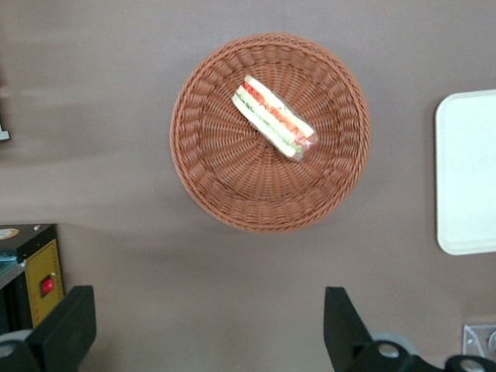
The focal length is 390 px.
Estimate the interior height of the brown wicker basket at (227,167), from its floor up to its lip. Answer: about 48 mm
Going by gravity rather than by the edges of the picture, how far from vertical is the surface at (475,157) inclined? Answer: about 89°
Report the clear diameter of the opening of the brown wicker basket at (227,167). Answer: about 275 mm
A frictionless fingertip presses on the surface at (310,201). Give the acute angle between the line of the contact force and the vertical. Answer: about 50°
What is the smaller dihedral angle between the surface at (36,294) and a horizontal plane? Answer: about 88°
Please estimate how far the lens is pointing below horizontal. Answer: about 77°
